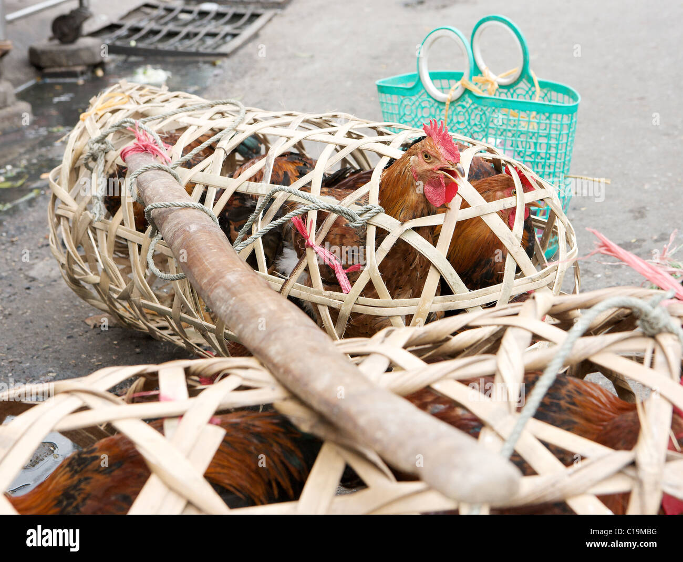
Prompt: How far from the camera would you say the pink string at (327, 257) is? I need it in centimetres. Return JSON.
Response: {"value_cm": 107.8}

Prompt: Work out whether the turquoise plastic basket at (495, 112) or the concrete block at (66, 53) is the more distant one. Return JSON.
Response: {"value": "concrete block"}

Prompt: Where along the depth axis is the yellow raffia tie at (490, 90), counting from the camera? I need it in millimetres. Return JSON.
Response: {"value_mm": 1578}

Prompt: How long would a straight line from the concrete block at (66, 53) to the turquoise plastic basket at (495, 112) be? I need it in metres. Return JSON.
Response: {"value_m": 1.602}

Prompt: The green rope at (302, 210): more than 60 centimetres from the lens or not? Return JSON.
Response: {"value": true}

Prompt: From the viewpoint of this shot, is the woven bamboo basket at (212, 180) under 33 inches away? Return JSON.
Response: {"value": false}

